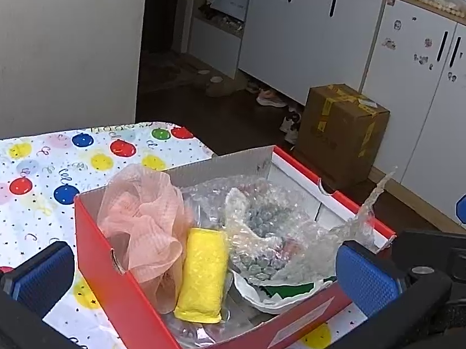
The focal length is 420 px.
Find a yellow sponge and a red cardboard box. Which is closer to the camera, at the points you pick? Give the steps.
Yellow sponge: pixel (205, 267), depth ~ 36.9 cm
Red cardboard box: pixel (143, 330), depth ~ 32.1 cm
Compare the depths: 32.1 < 36.9
Closer to the camera: red cardboard box
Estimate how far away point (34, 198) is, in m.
0.54
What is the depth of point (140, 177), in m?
0.39
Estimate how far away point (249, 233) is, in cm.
37.1
